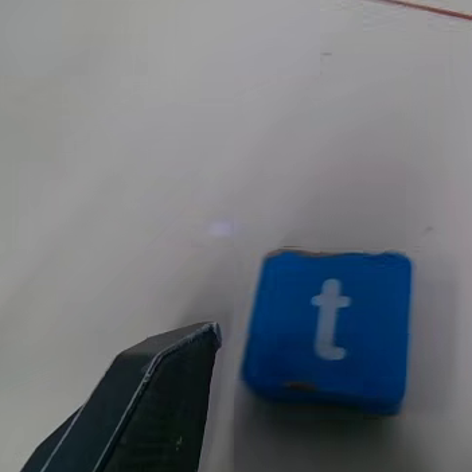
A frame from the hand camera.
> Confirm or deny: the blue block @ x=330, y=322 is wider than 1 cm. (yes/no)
Yes
